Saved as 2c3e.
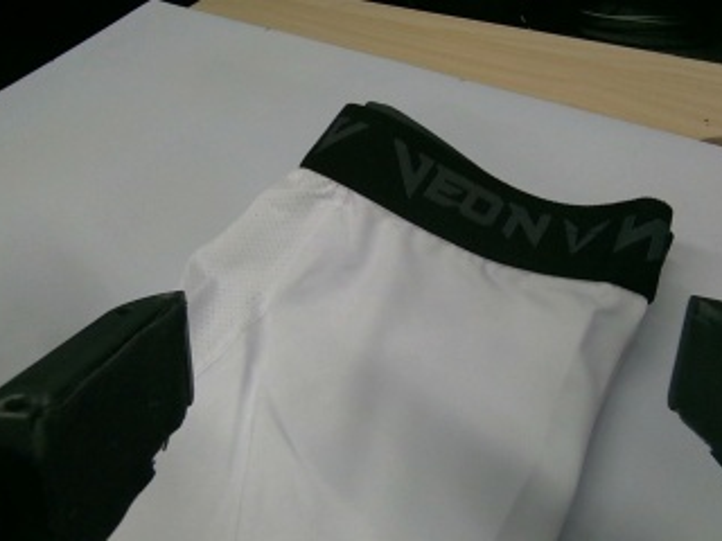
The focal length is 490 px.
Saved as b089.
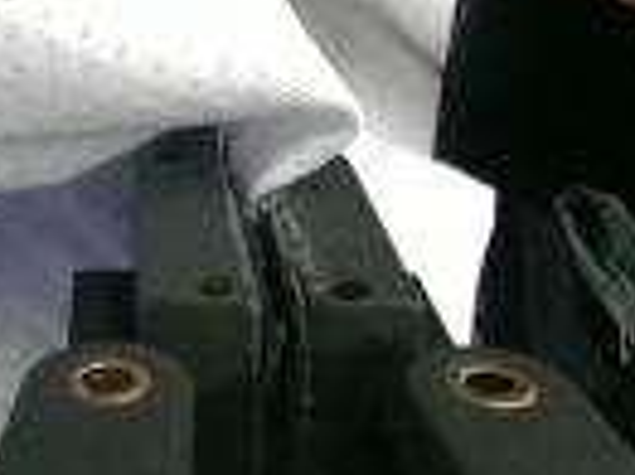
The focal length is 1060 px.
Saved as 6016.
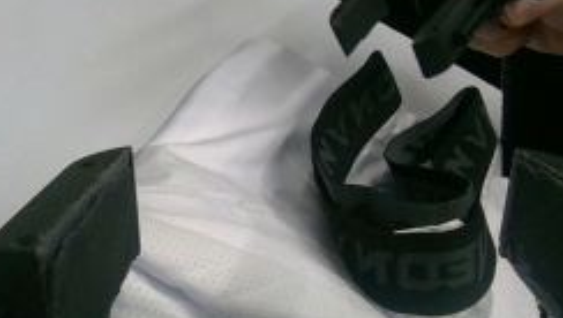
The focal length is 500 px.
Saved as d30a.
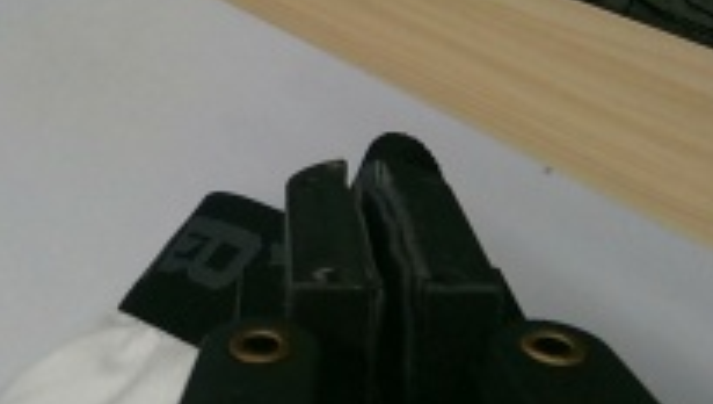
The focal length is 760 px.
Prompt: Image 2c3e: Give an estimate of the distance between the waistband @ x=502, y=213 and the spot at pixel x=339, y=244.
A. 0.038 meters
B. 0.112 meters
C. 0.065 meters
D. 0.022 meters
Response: C

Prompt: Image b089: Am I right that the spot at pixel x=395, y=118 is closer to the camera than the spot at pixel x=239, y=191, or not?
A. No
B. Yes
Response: A

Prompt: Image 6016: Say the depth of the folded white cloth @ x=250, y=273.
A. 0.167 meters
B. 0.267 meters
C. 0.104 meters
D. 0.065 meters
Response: A

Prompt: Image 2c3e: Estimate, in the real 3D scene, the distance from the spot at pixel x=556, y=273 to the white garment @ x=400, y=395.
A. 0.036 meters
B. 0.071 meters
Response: B

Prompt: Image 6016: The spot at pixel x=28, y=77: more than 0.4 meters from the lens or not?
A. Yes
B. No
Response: B

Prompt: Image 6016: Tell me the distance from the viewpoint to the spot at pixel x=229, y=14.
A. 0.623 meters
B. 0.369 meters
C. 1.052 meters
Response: B

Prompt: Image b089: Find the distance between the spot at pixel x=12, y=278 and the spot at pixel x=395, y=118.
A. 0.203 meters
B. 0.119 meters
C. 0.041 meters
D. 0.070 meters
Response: A

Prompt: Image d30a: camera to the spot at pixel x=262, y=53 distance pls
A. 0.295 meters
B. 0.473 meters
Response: A

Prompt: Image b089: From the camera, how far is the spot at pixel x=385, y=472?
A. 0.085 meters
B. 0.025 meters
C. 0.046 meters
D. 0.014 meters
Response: A

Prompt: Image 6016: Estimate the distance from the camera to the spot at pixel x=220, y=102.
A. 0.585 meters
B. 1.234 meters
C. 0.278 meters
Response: C

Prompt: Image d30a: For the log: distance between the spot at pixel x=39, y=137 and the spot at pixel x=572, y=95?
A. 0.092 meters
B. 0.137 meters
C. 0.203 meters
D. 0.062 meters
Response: C

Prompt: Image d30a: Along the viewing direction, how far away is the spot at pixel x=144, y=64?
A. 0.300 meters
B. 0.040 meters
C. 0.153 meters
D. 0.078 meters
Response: A

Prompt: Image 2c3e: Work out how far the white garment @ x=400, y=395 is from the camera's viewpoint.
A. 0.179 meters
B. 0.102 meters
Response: A

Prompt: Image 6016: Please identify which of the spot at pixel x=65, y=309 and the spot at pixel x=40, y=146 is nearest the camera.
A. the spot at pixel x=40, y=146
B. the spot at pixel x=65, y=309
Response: B

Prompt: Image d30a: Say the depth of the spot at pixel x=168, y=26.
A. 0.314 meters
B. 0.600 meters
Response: A

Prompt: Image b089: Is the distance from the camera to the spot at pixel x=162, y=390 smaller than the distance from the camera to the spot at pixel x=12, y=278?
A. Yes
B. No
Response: A

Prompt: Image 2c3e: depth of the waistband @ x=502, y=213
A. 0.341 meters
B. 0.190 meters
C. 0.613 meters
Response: B

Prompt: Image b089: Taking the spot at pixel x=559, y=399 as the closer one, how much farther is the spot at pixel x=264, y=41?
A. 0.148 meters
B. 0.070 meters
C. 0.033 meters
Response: C

